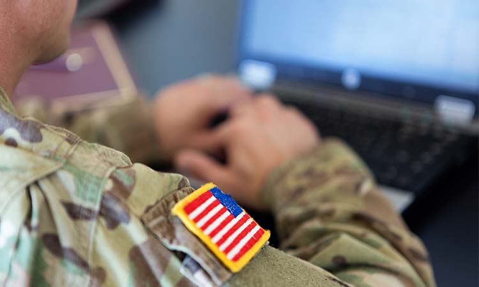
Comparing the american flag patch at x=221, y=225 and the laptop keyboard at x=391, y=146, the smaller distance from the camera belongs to the american flag patch.
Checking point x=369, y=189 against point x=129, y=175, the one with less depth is point x=129, y=175.
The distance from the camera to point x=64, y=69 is 130.5 centimeters.
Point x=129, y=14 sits 145.2 centimeters from the camera.
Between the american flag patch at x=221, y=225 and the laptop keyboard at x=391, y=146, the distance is 45.5 centimeters.
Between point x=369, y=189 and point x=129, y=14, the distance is 64.1 centimeters.
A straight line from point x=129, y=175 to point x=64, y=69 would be 63.2 centimeters long.
